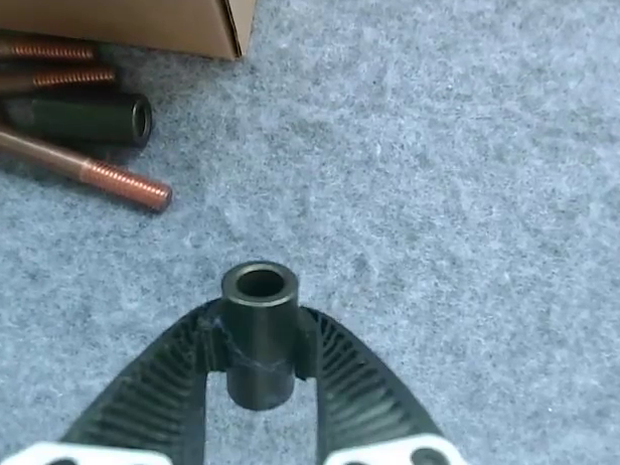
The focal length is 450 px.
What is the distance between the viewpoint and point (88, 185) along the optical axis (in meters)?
0.17

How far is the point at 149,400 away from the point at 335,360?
39 millimetres

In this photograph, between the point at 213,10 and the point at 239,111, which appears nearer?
the point at 213,10

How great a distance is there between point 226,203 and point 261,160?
2.0cm

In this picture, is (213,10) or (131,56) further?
(131,56)

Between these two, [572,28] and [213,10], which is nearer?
[213,10]

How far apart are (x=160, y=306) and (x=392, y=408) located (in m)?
0.10

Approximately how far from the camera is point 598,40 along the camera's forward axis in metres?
0.16

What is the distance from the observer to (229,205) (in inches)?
6.46

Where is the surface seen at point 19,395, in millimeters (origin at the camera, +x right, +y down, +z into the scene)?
(-102, 57, 160)

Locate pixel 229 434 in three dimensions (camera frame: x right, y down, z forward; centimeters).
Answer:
(-2.7, 6.9, 15.5)

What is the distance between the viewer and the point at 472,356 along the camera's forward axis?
0.15 m

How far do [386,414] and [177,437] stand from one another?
39 millimetres

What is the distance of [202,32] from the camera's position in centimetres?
15.1

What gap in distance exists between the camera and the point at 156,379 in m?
0.09

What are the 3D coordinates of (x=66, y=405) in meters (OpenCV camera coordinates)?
(-0.084, 0.060, 0.159)

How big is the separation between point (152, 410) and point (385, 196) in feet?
0.34

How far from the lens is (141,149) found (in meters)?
0.17

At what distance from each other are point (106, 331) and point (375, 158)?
0.373 ft

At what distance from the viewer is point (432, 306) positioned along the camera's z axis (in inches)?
6.18

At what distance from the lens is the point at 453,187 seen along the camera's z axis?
0.16 m
